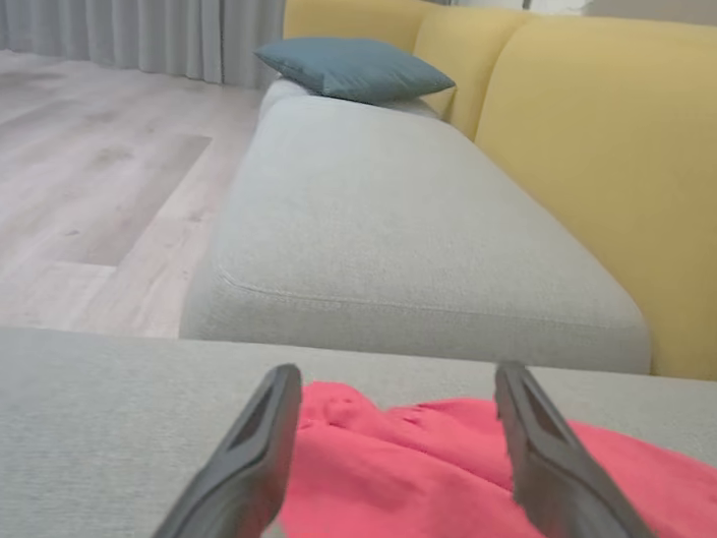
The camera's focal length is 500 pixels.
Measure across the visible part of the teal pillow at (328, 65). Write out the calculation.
Physical size: about 64.7 cm
Edge pixels: (256, 55), (453, 83)
Size in pixels = sqrt((453 - 256)^2 + (83 - 55)^2) = 199 px
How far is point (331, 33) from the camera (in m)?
2.426
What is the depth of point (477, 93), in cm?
147.8
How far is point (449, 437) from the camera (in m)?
0.201
